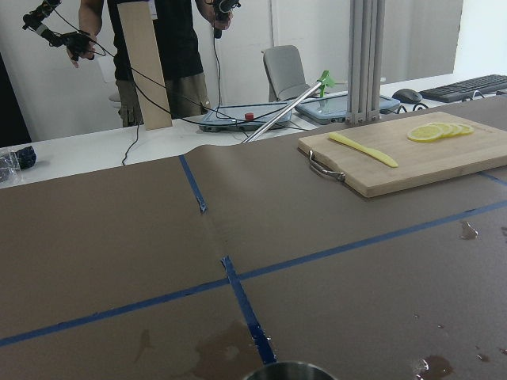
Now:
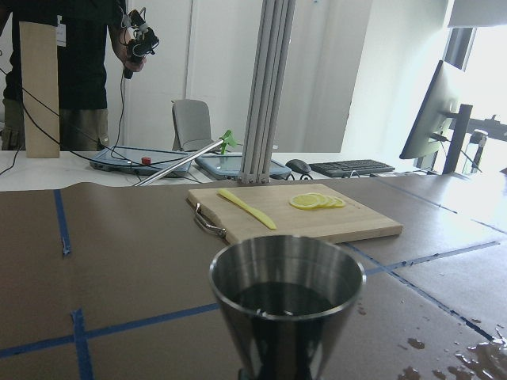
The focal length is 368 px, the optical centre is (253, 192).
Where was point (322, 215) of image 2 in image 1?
[447, 145]
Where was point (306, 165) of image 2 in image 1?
[417, 94]
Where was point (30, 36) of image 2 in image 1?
[129, 16]
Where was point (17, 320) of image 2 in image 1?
[180, 268]
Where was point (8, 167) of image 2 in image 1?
[133, 141]
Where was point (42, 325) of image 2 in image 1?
[200, 272]
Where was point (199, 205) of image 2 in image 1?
[312, 152]
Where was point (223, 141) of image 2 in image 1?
[321, 83]
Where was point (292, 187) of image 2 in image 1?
[407, 119]
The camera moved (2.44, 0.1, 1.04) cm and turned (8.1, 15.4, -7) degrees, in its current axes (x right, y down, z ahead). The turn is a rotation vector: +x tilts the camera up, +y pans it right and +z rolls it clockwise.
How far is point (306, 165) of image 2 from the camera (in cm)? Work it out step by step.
In image 1: (417, 94)
Lens distortion: small
With the camera's turn undone = (417, 94) rotated by (-8.1, -15.4, 7) degrees = (313, 166)
Shift in x = 313 - 306 = 7 px, too small to triangulate
Estimated depth: about 142.7 cm
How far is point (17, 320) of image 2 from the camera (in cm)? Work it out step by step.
In image 1: (180, 268)
Lens distortion: small
With the camera's turn undone = (180, 268) rotated by (-8.1, -15.4, 7) degrees = (49, 318)
Shift in x = 49 - 17 = 32 px
Pixels from centre = 49 - 253 = -204 px
Depth = (focal length * move right - pixels from centre * move ahead) / shift = (368 * 2.44 - (-204) * 1.04) / 32 = (897.92 - (-212.16)) / 32 = 1110.08 / 32 = 34.7 cm
